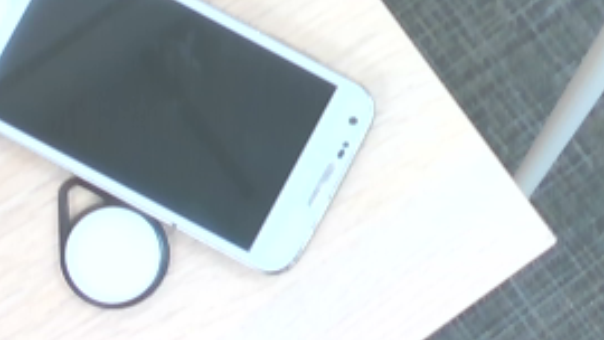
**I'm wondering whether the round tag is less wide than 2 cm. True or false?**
false

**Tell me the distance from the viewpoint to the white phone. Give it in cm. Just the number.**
43.5

